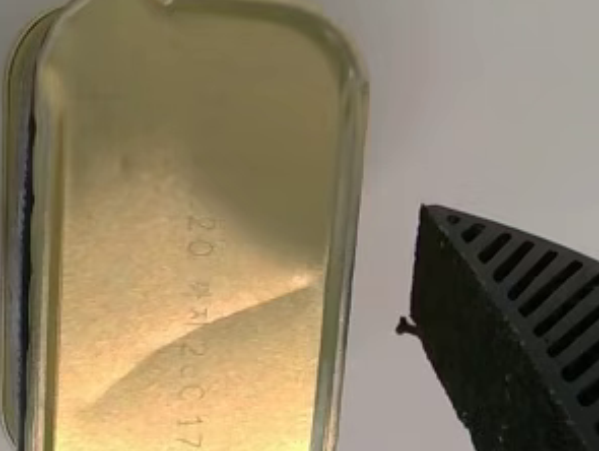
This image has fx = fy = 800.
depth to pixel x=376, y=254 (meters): 0.178
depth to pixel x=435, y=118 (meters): 0.179
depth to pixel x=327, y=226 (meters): 0.112
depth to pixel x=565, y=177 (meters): 0.194
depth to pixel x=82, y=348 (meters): 0.100
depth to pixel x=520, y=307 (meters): 0.098
